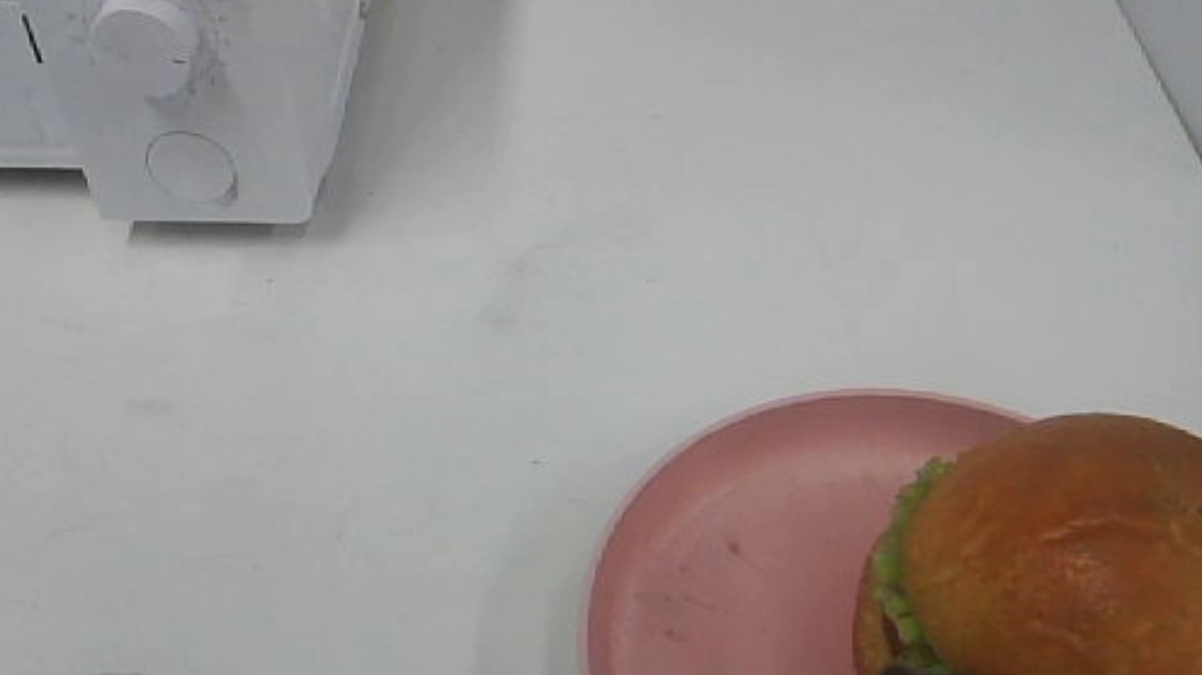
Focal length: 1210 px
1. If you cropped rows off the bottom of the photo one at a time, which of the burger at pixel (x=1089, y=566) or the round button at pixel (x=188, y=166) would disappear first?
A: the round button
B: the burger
B
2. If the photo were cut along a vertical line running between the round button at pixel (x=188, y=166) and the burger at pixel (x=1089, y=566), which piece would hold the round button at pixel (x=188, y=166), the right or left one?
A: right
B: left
B
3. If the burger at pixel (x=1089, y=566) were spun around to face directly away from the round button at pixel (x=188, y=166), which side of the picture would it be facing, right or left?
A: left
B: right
B
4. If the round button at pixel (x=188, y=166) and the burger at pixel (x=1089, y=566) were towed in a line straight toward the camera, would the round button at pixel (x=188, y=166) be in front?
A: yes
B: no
B
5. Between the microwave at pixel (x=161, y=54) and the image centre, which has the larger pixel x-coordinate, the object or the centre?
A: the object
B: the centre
B
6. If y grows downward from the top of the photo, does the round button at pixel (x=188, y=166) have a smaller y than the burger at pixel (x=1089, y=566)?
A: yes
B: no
A
